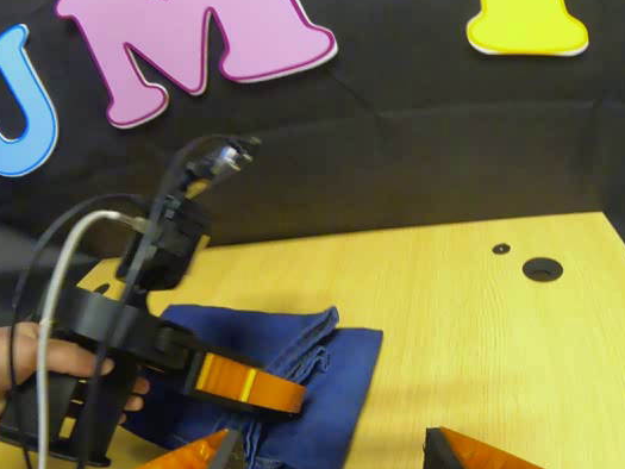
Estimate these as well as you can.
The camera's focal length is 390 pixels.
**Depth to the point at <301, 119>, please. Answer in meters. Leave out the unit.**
0.482

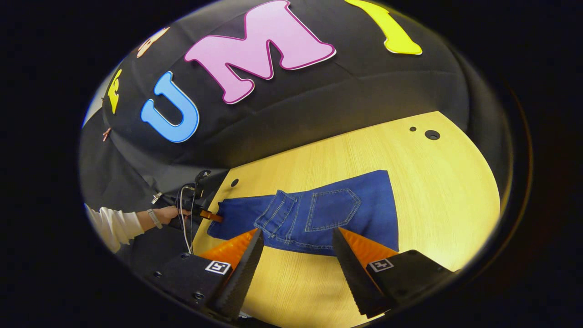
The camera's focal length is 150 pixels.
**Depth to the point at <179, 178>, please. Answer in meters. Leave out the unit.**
0.654

